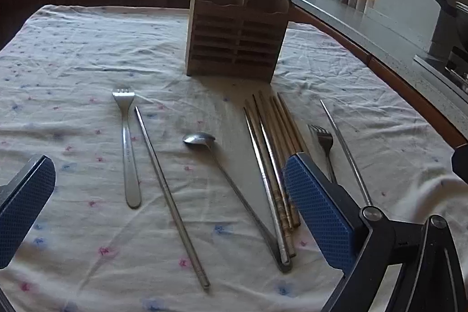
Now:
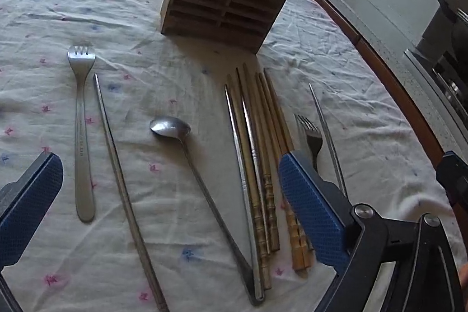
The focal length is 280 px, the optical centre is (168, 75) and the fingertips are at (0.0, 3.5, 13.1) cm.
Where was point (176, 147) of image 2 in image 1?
[205, 153]
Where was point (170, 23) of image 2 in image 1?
[194, 66]
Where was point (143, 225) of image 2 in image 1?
[181, 209]
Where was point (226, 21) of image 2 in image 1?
[239, 57]
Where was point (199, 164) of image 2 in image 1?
[225, 164]
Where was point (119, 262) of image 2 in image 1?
[162, 236]
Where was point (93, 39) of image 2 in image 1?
[131, 83]
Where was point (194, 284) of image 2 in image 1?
[226, 253]
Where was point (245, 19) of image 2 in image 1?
[254, 53]
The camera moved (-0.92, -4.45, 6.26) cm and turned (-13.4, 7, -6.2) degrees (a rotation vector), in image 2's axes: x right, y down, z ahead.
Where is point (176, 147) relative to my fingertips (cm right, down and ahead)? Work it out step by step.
Same point in image 1: (205, 153)
Lens distortion: small
Corrected for the turn = (205, 153) rotated by (13.4, -7, 6.2) degrees = (165, 87)
Disparity in y = 87 - 147 = -60 px
Pixels from centre = 87 - 75 = 12 px
Depth = (focal length · move down - pixels from centre · move ahead) / disparity = (280 · (-4.45) - 12 · 6.26) / (-60) = (-1246 - 75.12) / (-60) = -1321.12 / (-60) = 22.0 cm
Right of the camera ≈ 0.7 cm
Down from the camera ≈ 5.8 cm
From the fingertips = (right, down, depth) - fingertips = (0.7, 5.8, 22.0) - (0.0, 3.5, 13.1) = (0.7, 2.3, 8.9) cm
Between the fingers? no
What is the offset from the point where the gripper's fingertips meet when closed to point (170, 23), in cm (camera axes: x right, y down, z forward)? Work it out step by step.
Same point in image 1: (194, 66)
Lens distortion: small
Corrected for the turn = (194, 66) rotated by (13.4, -7, 6.2) degrees = (164, 0)
Disparity in y = 0 - 23 = -23 px
Pixels from centre = 0 - 75 = -75 px
Depth = (focal length · move down - pixels from centre · move ahead) / disparity = (280 · (-4.45) - (-75) · 6.26) / (-23) = (-1246 - (-469.5)) / (-23) = -776.5 / (-23) = 33.8 cm
Right of the camera ≈ 0.4 cm
Down from the camera ≈ -6.3 cm
From the fingertips = (right, down, depth) - fingertips = (0.4, -6.3, 33.8) - (0.0, 3.5, 13.1) = (0.4, -9.8, 20.7) cm
Between the fingers? no
